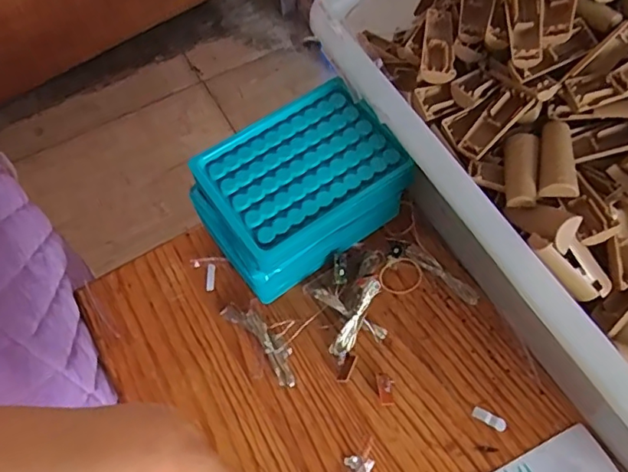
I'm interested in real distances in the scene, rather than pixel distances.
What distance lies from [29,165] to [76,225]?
19.2 centimetres

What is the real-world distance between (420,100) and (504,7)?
2.69 inches

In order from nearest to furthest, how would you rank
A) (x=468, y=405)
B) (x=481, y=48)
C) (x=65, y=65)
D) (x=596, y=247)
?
(x=596, y=247) → (x=481, y=48) → (x=468, y=405) → (x=65, y=65)

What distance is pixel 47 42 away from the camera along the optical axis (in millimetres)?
1160

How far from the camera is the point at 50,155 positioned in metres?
1.15

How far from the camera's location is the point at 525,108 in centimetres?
32.3

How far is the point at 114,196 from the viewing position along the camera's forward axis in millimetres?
1069

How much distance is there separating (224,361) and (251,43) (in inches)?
39.24

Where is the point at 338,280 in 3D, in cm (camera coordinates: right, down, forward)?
(1.8, 3.2, 40.1)

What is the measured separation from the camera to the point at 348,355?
385 millimetres

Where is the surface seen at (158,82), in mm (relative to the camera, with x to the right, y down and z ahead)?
(-339, -336, 1204)

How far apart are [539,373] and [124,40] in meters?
1.17

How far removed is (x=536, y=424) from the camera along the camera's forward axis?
360 millimetres

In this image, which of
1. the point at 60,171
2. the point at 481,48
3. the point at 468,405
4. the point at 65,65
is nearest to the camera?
the point at 481,48

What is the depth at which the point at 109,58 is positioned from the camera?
4.117ft

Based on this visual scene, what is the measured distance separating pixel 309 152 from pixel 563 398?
23.6cm

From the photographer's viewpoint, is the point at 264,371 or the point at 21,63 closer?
the point at 264,371

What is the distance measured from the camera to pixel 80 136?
1185mm

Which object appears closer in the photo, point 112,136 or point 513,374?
point 513,374

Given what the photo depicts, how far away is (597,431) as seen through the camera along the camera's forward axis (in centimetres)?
35.0

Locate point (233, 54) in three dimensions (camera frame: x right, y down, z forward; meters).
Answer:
(-0.182, -0.409, 1.238)

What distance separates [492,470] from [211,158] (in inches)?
10.82

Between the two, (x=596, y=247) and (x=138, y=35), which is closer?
(x=596, y=247)
